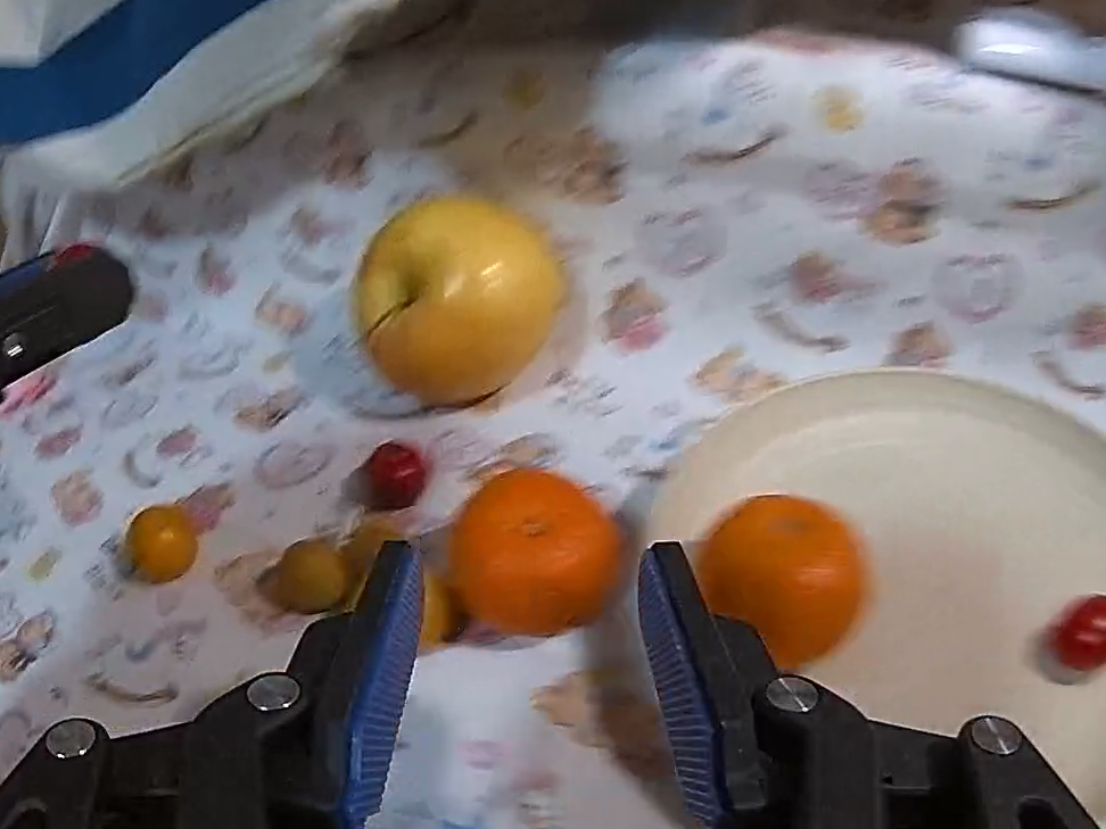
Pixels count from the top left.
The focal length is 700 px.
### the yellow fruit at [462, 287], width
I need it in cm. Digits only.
8.6

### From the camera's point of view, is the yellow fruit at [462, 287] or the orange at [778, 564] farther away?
yellow fruit

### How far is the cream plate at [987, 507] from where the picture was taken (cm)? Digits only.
21.0

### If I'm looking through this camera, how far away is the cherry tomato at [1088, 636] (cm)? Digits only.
14.4

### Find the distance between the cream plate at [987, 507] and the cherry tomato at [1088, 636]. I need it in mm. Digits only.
72

